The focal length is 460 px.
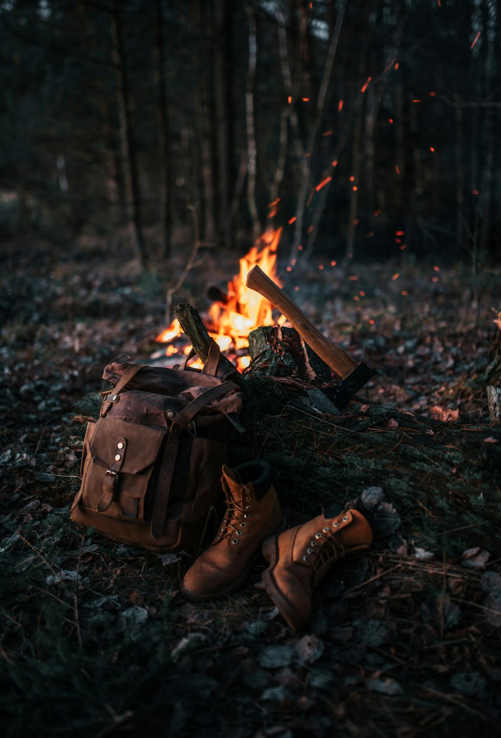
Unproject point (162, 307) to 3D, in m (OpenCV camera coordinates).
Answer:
(-1.68, -1.16, 8.82)

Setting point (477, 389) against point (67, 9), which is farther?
point (67, 9)

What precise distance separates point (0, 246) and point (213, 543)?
1508 cm

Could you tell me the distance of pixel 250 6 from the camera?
31.6ft

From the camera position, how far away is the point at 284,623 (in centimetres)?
221

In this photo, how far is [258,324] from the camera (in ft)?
14.4

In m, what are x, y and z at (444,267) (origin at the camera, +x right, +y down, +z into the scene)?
(4.77, -2.49, 11.41)

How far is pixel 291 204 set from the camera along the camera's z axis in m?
16.6

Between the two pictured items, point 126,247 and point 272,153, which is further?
point 272,153

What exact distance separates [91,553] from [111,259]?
11993 millimetres

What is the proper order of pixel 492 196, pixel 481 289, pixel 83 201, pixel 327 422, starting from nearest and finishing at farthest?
pixel 327 422
pixel 481 289
pixel 492 196
pixel 83 201

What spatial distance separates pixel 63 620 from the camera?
7.23 feet

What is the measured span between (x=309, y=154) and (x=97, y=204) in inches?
455

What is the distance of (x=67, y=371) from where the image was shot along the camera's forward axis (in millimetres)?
5688

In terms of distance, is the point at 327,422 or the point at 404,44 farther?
the point at 404,44

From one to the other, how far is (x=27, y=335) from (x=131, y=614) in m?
6.02

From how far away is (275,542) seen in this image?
8.02 feet

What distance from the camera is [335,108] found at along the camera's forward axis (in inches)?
476

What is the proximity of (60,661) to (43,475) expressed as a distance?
5.99ft

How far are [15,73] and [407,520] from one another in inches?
704

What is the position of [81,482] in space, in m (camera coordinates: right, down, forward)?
(-0.97, 0.66, 2.68)

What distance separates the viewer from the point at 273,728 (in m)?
1.68

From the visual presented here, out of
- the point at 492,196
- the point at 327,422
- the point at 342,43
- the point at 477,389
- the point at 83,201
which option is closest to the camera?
the point at 327,422
